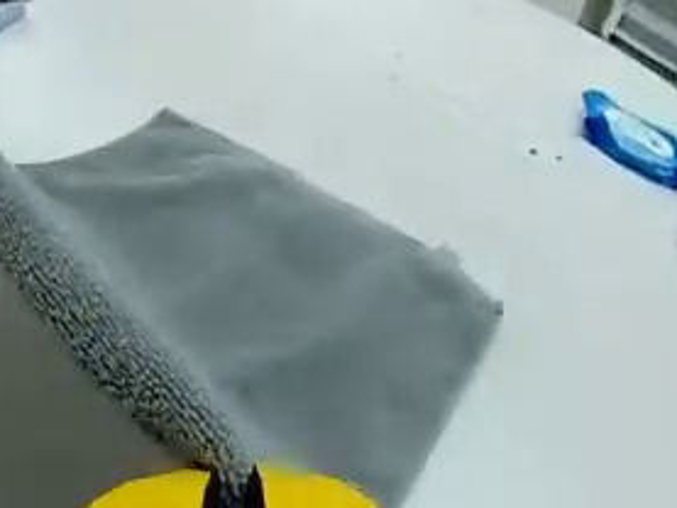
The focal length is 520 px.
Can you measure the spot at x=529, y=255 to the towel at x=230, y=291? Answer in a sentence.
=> Measured in 3D, the distance from the spot at x=529, y=255 to the towel at x=230, y=291 is 24.9 centimeters.
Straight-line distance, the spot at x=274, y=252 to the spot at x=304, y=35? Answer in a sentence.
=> distance from the spot at x=274, y=252 to the spot at x=304, y=35 is roughly 37.9 centimeters
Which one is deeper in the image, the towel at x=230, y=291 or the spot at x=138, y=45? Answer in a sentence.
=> Between the spot at x=138, y=45 and the towel at x=230, y=291, the greater distance from the camera belongs to the spot at x=138, y=45.
